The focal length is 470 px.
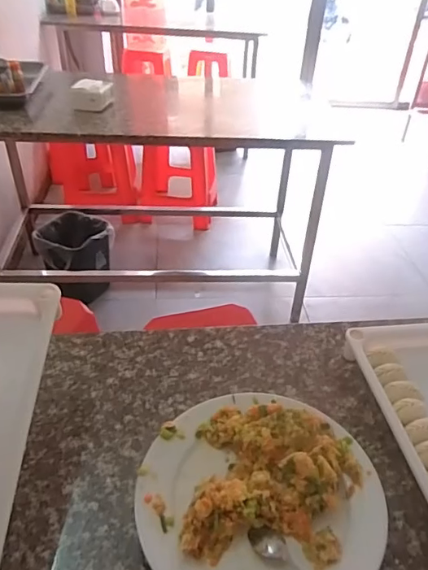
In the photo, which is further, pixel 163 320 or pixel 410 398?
pixel 163 320

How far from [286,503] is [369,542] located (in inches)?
3.37

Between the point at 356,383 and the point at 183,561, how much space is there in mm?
319

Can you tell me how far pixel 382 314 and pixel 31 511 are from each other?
1651mm

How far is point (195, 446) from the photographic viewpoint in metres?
0.52

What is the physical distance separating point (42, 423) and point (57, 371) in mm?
81

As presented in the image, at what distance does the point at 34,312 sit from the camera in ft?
1.78

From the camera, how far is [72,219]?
1893mm

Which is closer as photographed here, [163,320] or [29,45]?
[163,320]

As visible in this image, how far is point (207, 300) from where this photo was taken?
6.304ft

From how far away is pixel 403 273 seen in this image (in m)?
2.02

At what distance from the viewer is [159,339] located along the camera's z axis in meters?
0.67

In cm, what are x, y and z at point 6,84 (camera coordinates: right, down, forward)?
(-57.7, -55.9, 137.7)

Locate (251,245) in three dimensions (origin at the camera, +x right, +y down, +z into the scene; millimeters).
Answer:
(182, -188, 2257)

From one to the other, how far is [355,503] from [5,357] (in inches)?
15.42

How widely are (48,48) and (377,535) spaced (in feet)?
8.75

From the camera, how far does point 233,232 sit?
7.553 feet

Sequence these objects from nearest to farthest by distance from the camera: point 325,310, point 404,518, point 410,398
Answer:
1. point 404,518
2. point 410,398
3. point 325,310

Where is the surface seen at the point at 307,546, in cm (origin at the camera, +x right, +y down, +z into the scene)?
(8.8, 24.8, 43.1)

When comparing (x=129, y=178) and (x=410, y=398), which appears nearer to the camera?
(x=410, y=398)

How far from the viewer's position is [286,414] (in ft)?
1.73

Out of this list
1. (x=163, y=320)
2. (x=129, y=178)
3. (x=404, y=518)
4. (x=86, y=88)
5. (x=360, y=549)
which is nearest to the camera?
(x=360, y=549)

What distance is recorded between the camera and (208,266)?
217.5 centimetres
